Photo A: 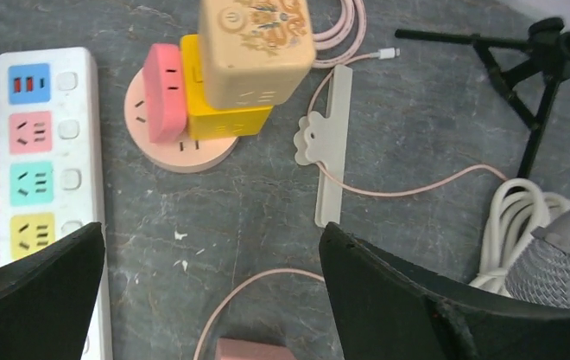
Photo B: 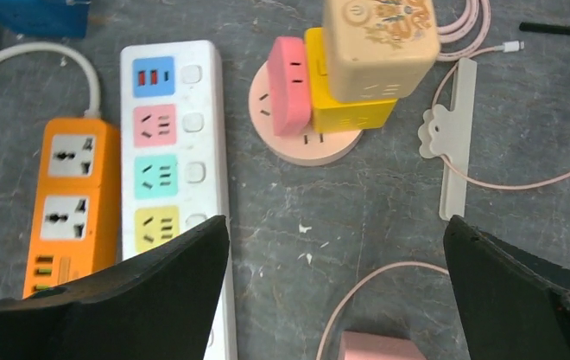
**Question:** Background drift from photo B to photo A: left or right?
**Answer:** Left.

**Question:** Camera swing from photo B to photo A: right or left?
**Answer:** Right.

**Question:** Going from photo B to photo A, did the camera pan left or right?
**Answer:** Right.

